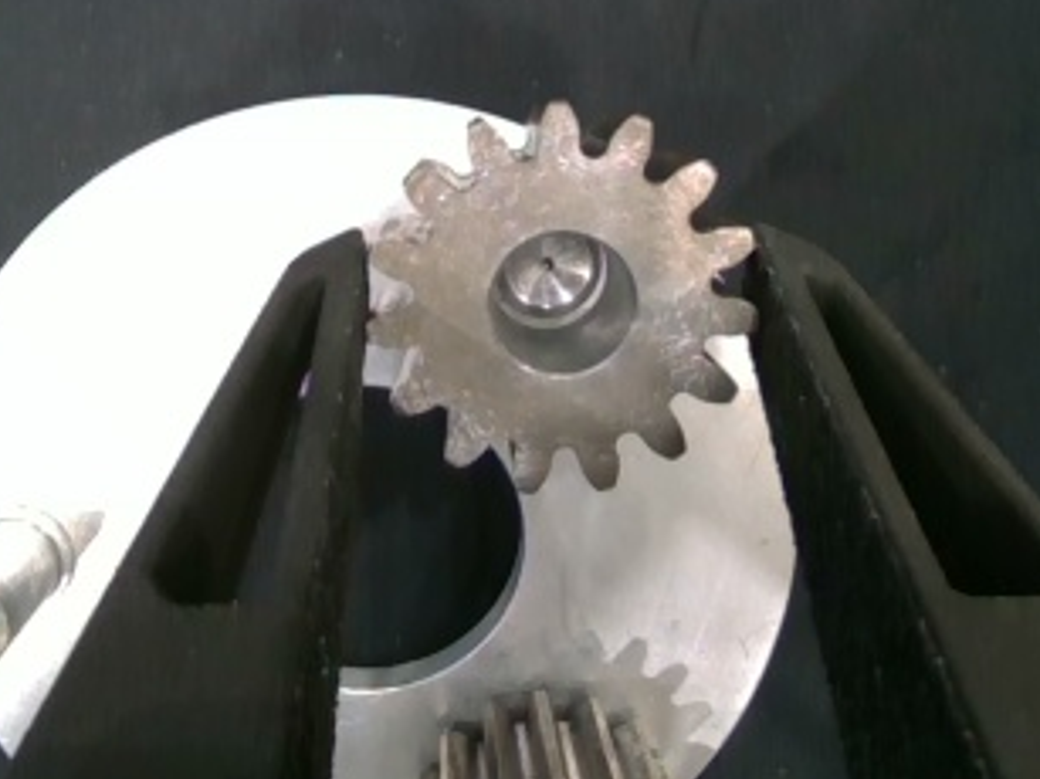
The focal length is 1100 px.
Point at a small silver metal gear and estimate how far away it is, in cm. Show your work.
Position in the image: (560, 309)
Endpoints: (552, 103), (567, 448)
Span in the image = sqrt((567 - 552)^2 + (448 - 103)^2) = 345 px
True span: about 3.5 cm
Distance = focal length * true span / span in the image = 1100 * 3.5 / 345 = 11.2 cm
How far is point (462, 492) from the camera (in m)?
0.18
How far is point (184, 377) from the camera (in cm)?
16.8
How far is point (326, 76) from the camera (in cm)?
16.7
